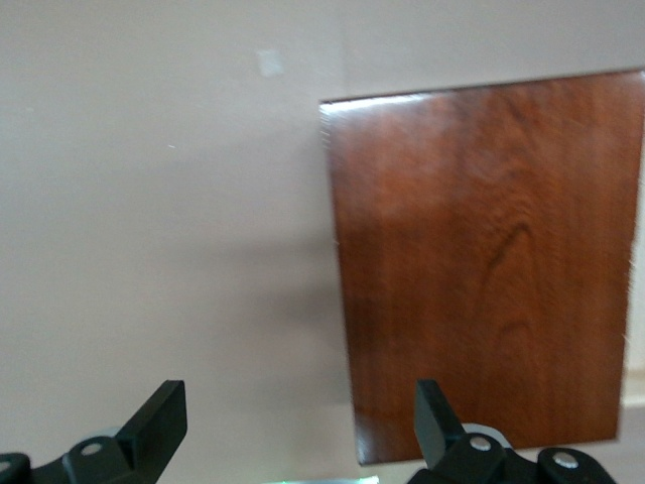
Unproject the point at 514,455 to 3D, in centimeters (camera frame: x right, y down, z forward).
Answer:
(5.2, 5.7, 10.6)

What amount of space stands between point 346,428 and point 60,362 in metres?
0.443

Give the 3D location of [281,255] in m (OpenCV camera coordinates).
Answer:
(-0.061, 0.013, 0.543)

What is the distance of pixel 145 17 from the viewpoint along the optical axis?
471 millimetres

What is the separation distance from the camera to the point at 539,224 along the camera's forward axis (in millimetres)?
323

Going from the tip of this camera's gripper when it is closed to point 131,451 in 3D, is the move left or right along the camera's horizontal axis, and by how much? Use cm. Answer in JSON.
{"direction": "left", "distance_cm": 4.7}

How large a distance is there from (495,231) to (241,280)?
13.78 inches

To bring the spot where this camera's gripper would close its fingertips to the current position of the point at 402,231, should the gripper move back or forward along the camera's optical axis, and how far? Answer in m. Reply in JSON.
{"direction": "forward", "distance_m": 0.159}

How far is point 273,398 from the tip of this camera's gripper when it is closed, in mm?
469

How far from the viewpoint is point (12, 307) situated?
0.557 m

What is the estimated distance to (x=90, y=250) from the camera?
0.539 m

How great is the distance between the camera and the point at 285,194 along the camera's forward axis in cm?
52.4

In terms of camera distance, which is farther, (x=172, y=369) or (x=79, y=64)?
(x=172, y=369)

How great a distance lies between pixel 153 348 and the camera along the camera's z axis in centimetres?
57.3

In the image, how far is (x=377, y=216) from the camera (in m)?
0.320

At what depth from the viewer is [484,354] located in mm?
351

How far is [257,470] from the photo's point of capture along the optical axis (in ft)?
2.054

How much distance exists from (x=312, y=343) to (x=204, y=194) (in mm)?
262

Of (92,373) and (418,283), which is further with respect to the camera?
(92,373)

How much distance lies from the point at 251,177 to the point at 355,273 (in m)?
0.251

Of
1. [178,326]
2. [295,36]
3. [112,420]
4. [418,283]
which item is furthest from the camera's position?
[112,420]

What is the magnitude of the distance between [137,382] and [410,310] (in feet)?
1.511

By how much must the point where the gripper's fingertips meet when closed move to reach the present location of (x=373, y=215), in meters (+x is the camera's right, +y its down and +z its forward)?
(0.049, -0.088, 0.156)

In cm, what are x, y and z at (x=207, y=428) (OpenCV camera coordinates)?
(-18.5, 28.4, 60.6)

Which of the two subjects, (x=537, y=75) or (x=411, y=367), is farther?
(x=537, y=75)

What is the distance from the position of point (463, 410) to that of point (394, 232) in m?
0.186

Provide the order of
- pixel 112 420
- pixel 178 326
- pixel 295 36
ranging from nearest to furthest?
pixel 295 36
pixel 178 326
pixel 112 420
